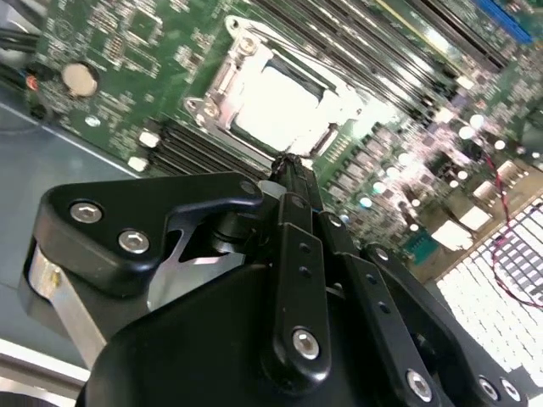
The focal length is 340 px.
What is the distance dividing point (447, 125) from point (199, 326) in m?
0.221

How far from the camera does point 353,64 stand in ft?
0.675

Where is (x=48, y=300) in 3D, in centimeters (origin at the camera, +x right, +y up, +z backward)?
(-5.4, -2.4, -8.1)

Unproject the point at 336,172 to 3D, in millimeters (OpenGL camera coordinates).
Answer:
(48, 20, -244)

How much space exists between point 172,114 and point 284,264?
174 mm

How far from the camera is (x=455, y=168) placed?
23.4cm

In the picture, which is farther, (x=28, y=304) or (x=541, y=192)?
(x=541, y=192)

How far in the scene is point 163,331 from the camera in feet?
0.203

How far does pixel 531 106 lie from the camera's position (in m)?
0.218

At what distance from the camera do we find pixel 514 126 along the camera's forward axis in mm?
225

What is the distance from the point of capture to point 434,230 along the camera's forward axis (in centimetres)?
23.7

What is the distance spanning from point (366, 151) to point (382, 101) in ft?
0.114

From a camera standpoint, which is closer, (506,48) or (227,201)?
(227,201)

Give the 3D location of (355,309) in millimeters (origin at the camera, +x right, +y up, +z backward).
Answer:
(22, -28, -86)

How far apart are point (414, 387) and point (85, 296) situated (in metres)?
0.069

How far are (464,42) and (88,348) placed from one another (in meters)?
0.235

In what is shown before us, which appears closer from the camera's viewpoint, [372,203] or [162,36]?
[162,36]

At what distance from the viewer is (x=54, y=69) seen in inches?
8.34

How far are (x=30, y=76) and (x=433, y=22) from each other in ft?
0.784

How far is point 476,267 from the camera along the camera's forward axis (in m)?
0.224

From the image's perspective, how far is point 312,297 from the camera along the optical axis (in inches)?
3.07

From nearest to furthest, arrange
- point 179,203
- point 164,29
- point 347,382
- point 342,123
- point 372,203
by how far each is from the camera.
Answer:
point 347,382
point 179,203
point 164,29
point 342,123
point 372,203

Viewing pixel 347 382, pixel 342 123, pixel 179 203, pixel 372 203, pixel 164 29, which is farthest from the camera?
pixel 372 203
